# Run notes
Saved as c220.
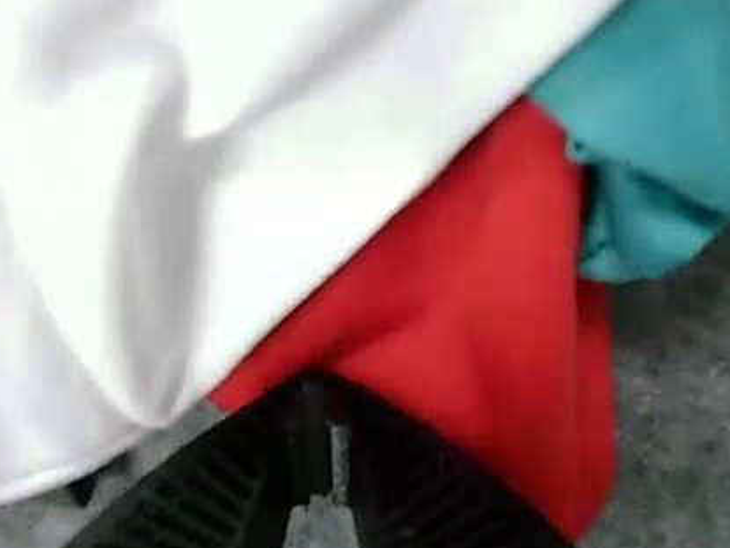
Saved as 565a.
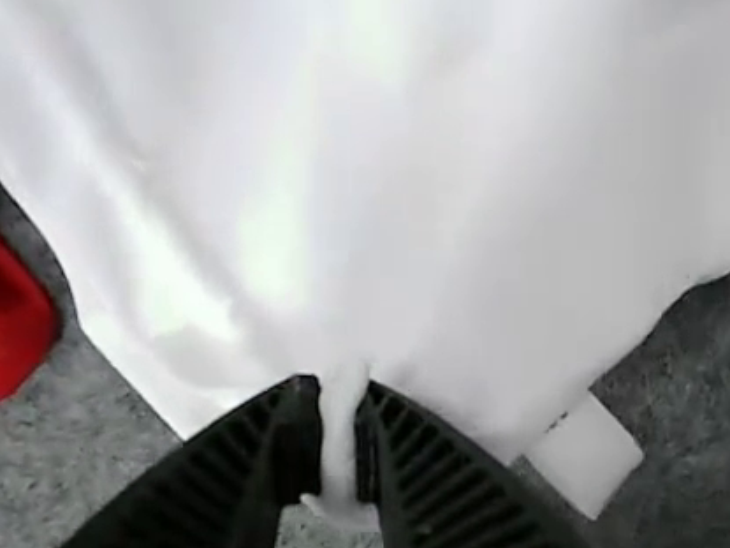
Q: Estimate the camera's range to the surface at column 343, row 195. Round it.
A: 6 in
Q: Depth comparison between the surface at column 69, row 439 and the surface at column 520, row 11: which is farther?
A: The surface at column 69, row 439
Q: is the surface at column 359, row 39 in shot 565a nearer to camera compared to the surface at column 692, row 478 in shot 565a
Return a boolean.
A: True
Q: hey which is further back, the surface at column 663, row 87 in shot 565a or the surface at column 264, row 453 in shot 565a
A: The surface at column 663, row 87 in shot 565a
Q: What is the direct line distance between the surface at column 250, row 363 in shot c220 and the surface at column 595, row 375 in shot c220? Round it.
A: 2 in
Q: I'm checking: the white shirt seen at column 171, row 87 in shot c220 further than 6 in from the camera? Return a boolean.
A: False
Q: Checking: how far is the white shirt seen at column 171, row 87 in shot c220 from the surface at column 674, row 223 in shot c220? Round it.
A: 3 in
